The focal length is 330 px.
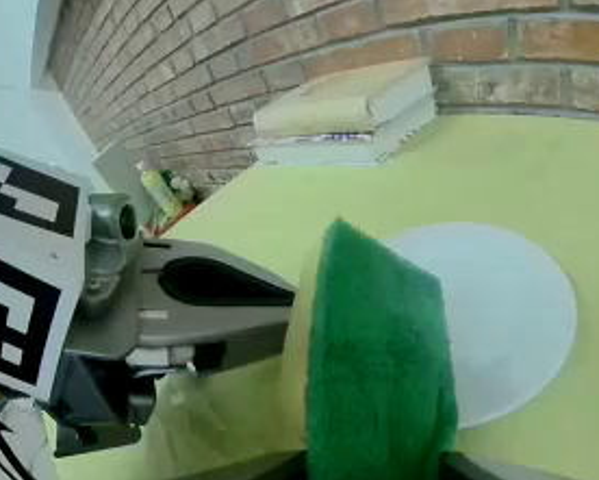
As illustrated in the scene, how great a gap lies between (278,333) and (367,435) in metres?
0.100

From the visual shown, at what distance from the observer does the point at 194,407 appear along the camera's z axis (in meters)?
0.212

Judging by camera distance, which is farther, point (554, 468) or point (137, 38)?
point (137, 38)

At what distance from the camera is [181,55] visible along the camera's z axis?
2.676 feet

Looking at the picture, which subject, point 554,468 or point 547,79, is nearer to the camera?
point 554,468

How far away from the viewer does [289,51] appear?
57.8 cm

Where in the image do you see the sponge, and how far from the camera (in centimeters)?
(376, 385), 9.0 centimeters

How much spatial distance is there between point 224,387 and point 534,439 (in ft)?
0.626

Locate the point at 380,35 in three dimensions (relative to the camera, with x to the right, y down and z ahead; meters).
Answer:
(0.102, -0.298, 0.441)

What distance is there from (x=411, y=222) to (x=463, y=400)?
0.553 ft

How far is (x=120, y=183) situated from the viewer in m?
1.237

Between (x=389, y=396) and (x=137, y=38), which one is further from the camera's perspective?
(x=137, y=38)

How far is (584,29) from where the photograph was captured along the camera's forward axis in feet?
0.811

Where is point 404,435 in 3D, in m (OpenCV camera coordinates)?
(0.029, 0.059, 0.084)

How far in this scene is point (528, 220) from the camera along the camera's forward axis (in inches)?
8.36

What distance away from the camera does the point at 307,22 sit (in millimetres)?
514

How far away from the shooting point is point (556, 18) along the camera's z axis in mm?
265

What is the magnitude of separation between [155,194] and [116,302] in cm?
116.7

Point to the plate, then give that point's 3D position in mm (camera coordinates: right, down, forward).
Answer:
(515, 298), at (124, 31, 161)
